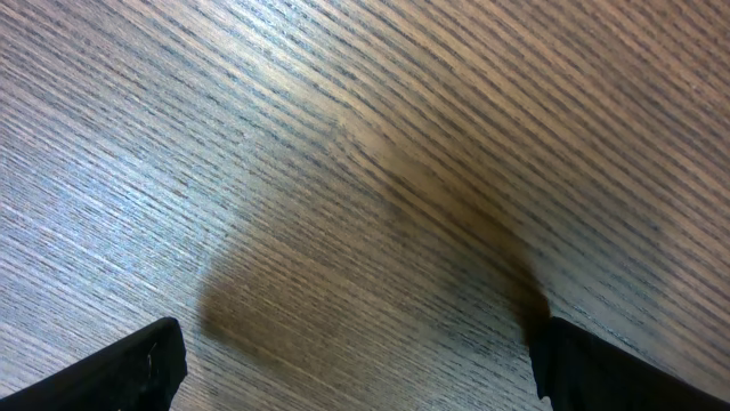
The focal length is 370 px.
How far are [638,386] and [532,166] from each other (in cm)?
4.8

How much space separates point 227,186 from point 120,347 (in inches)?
1.63

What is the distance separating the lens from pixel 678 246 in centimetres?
9.1

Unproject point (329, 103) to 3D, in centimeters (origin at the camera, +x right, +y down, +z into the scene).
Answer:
(-0.9, -2.4, 8.8)

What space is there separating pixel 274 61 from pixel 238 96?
1.2 cm

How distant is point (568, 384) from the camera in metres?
0.084

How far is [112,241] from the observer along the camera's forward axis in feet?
0.325

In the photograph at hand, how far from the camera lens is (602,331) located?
0.320ft

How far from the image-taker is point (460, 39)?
0.083 m

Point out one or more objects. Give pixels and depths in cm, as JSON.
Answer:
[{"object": "brown wood-grain table", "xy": [343, 137], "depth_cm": 8.9}]

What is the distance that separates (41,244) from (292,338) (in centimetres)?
7.3

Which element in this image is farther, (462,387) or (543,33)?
(462,387)

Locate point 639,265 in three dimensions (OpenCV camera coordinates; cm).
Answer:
(6.9, 1.5, 9.3)

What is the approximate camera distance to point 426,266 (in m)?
0.096

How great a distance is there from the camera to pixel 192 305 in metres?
0.102

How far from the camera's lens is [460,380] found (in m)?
0.103
